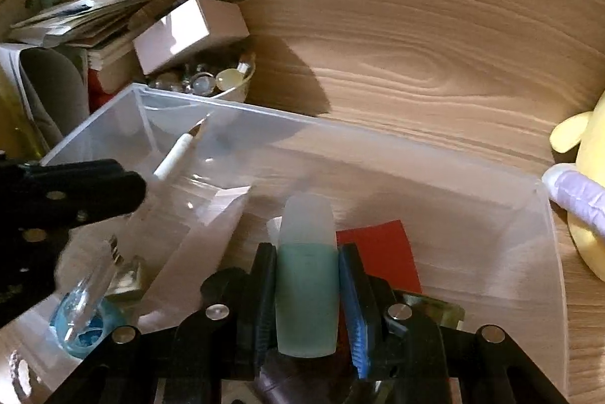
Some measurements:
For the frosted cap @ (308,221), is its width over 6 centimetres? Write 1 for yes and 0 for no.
0

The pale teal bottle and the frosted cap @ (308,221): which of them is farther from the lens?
I'd go with the frosted cap.

